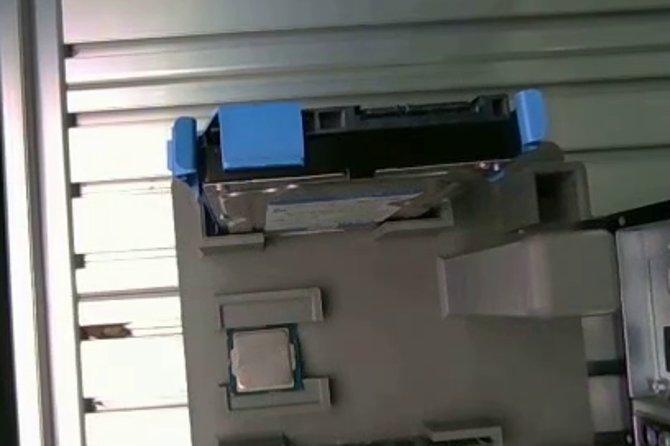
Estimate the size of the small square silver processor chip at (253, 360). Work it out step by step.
Physical size ≈ 3.3 cm
Edge pixels: (230, 362), (292, 358)
Size in pixels = sqrt((292 - 230)^2 + (362 - 358)^2) = 62 px
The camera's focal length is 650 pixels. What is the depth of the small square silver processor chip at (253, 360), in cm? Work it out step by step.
Depth = focal length * physical size / size in pixels = 650 * 3.3 / 62 = 34.6 cm
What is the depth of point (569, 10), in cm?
37.1
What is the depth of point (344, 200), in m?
0.25
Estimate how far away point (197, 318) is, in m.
0.35
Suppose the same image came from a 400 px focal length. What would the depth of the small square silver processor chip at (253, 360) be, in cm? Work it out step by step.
Depth = focal length * physical size / size in pixels = 400 * 3.3 / 62 = 21.3 cm
